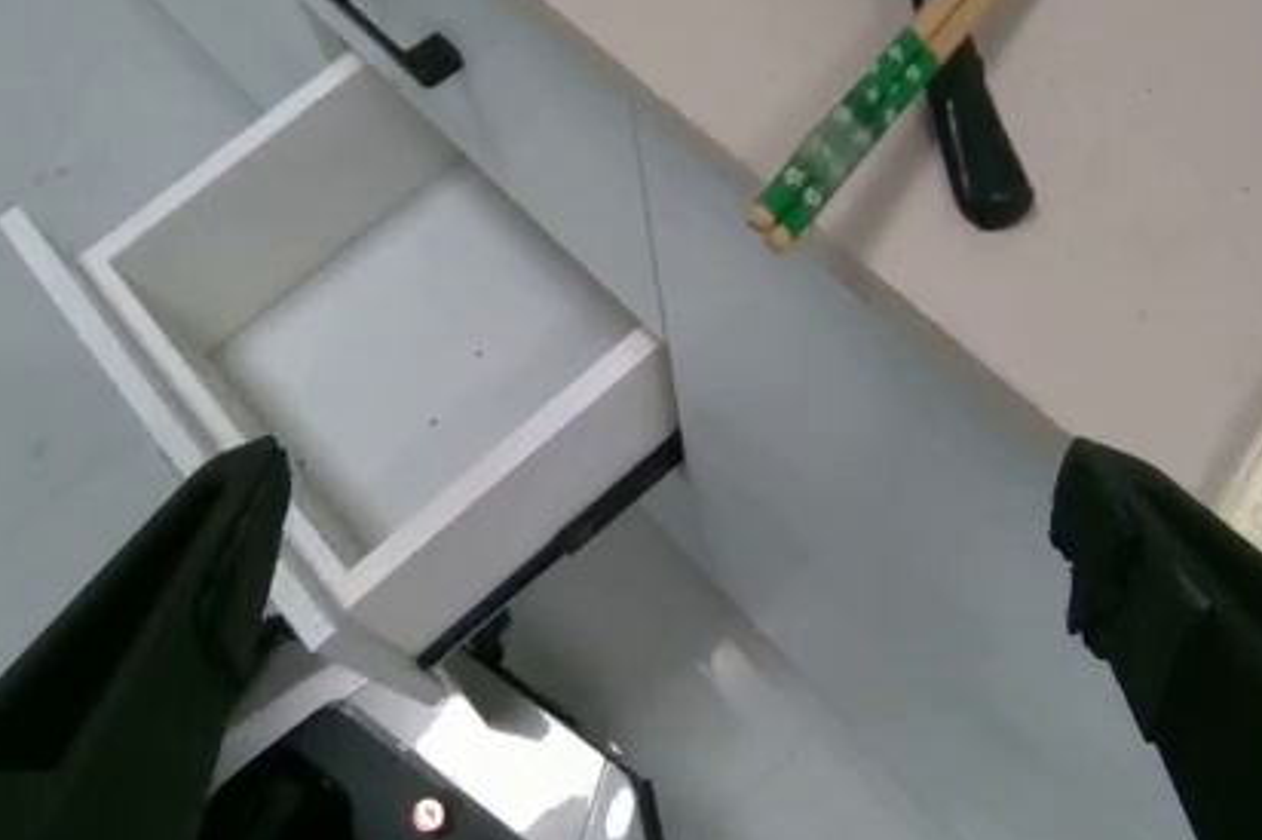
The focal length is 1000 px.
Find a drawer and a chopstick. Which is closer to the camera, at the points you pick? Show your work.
Drawer: at (329, 305), depth ≈ 77.5 cm
Chopstick: at (834, 145), depth ≈ 24.2 cm
Comparison: 24.2 < 77.5
Answer: chopstick
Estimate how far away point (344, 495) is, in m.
0.729
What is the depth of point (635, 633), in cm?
101.6
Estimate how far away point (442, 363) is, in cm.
74.3
